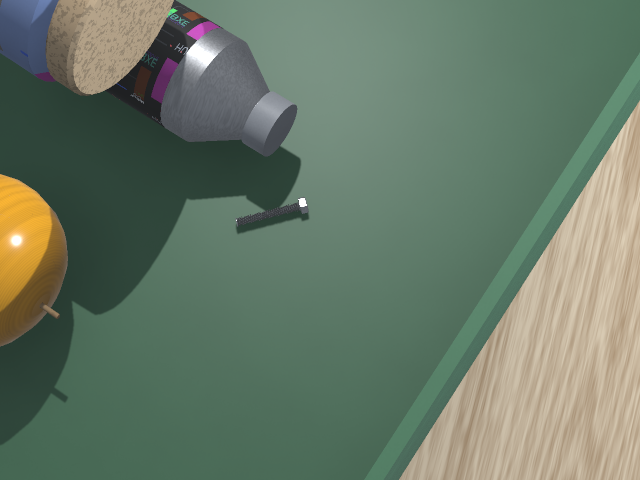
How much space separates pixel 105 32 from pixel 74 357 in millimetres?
163

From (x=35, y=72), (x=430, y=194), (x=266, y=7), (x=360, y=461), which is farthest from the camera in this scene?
(x=266, y=7)

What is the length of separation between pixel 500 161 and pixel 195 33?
16.9 centimetres

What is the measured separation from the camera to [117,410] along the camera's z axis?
0.514 m

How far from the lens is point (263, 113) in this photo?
51.7 cm

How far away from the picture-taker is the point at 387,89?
0.569 m

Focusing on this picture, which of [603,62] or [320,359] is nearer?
[320,359]

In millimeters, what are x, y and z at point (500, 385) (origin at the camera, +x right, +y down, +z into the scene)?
(88, 71, 517)

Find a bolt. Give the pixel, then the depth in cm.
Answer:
(275, 212), 54.1 cm

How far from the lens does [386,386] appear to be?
1.690 feet

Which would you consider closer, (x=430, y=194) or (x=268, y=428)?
(x=268, y=428)

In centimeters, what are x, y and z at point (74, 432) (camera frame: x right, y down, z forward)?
(-11.8, 9.3, 51.1)

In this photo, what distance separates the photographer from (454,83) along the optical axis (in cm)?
56.9

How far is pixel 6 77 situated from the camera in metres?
0.576

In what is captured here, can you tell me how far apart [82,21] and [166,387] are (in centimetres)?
18.2

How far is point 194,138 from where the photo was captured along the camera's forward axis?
53.3cm

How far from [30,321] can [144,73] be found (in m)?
0.131

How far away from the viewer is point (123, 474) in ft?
1.653
